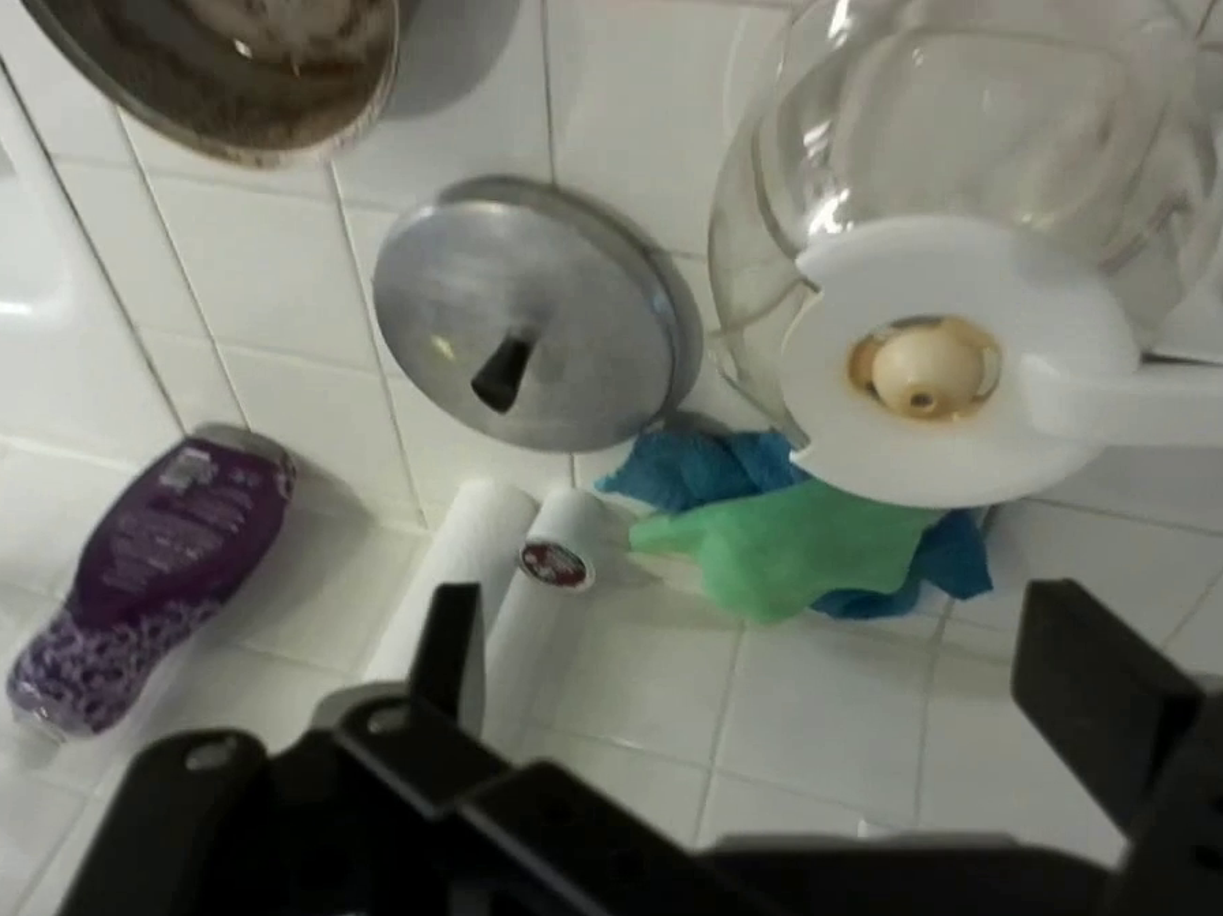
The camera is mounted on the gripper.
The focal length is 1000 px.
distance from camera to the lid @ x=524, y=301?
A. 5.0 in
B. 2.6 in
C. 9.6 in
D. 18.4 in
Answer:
D
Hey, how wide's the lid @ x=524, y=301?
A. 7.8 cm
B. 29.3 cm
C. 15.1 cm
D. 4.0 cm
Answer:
C
